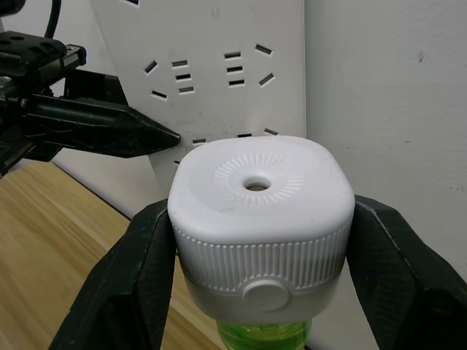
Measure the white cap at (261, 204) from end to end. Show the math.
Real size ≈ 6.6 cm
Endpoints: (259, 137), (265, 322)
Apparent size = √((265 − 259)² + (322 − 137)²) = 185 px
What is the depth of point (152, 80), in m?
0.138
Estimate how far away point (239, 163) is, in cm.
10.0
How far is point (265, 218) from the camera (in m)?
0.073
